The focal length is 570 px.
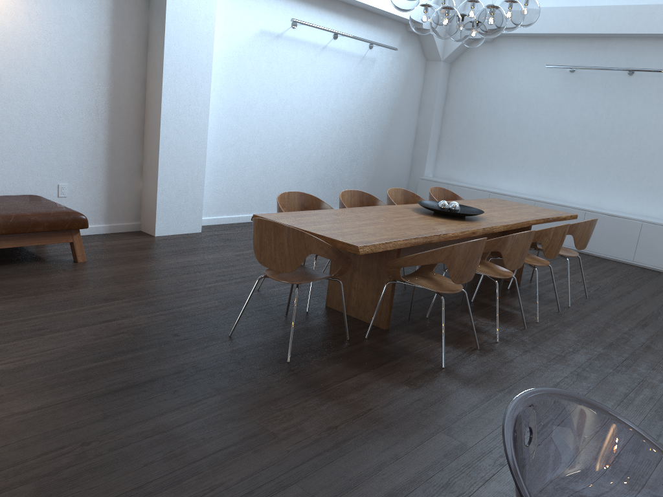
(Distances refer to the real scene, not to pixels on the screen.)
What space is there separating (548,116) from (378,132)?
2583 mm

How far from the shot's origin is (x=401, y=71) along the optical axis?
921 cm

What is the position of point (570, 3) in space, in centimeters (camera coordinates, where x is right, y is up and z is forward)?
(348, 357, 836)

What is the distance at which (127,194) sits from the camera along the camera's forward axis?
20.1 feet

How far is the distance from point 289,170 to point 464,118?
3.51m

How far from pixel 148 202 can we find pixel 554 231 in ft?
13.4

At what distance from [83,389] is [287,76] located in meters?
5.44

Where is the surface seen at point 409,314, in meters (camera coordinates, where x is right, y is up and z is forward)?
(0.60, -0.51, 4.43)

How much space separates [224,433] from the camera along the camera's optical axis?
2.68m

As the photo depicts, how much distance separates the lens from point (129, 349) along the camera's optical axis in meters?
3.42

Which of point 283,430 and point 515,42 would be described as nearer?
point 283,430

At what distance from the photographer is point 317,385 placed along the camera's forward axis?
3262 millimetres

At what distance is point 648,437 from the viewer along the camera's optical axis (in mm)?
1207

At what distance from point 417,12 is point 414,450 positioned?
3401 mm

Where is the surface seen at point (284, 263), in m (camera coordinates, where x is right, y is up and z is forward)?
(-0.29, -0.09, 3.51)

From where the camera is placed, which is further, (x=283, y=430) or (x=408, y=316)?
(x=408, y=316)

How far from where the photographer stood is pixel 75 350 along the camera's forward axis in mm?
3329

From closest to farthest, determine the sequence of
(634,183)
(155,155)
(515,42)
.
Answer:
(155,155) → (634,183) → (515,42)

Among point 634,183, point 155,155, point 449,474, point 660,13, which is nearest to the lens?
point 449,474

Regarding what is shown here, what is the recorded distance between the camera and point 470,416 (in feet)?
10.2

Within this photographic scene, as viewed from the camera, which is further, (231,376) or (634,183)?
(634,183)

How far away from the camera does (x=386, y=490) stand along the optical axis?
7.91ft

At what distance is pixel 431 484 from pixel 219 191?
5.20 metres
